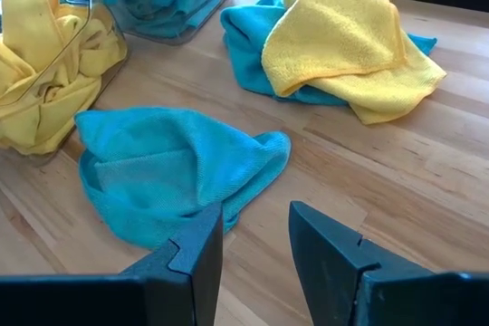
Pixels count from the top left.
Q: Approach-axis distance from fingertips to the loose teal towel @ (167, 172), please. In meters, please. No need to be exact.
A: 0.19
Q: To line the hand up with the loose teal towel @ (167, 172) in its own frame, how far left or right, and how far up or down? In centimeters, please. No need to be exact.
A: left: 8 / down: 6
